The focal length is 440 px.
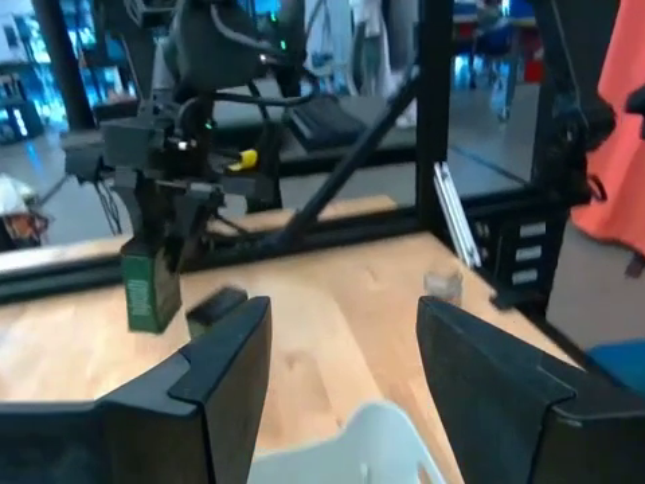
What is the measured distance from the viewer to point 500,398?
0.231 ft

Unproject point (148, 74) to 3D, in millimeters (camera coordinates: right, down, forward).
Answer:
(-224, -215, 548)

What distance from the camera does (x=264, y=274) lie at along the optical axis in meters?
0.593

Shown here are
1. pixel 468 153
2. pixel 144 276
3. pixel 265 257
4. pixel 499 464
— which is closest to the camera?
pixel 499 464

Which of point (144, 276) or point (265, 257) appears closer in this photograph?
point (144, 276)

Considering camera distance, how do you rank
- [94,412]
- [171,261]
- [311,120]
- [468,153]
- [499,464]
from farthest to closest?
1. [468,153]
2. [311,120]
3. [171,261]
4. [499,464]
5. [94,412]

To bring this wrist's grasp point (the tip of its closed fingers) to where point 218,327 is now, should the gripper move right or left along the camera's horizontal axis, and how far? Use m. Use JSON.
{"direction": "left", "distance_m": 0.025}

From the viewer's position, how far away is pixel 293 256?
63.6 centimetres

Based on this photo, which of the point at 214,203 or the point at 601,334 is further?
the point at 601,334

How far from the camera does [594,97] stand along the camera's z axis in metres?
0.626

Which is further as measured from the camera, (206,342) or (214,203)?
(214,203)

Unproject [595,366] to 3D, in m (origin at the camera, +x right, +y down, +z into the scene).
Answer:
(0.251, 0.115, 0.409)

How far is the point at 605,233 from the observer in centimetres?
222.1

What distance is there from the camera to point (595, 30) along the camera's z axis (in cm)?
60.7

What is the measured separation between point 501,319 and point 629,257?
2.053 metres

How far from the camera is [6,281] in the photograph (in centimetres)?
59.1

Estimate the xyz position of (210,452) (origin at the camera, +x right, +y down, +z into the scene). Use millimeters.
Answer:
(-16, 30, 60)

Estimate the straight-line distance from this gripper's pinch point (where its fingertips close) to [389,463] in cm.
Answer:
22.4

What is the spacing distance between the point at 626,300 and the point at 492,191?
4.785 feet

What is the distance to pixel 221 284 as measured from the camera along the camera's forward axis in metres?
0.579

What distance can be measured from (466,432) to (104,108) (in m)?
0.954

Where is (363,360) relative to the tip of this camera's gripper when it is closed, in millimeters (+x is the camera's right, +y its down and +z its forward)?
(35, 98, 323)

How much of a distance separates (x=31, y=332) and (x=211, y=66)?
406 mm

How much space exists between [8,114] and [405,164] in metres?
4.847

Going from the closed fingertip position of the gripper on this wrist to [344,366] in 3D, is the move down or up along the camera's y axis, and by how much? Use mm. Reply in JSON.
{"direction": "down", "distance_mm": 102}

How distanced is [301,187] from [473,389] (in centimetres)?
88.4

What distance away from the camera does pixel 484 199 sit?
0.729 meters
